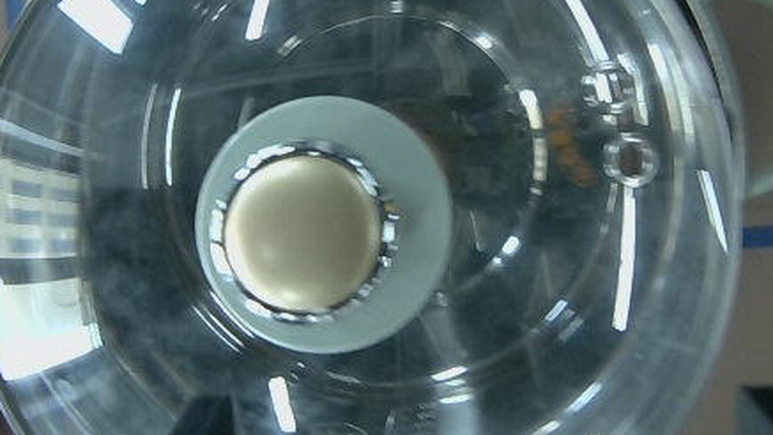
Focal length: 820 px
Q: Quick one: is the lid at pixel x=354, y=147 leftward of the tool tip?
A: Yes.
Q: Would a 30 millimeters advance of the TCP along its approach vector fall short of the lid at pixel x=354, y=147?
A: Yes.
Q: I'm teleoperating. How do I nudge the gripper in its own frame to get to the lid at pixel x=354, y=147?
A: 27 millimeters to the left, 45 millimeters up, 42 millimeters forward.
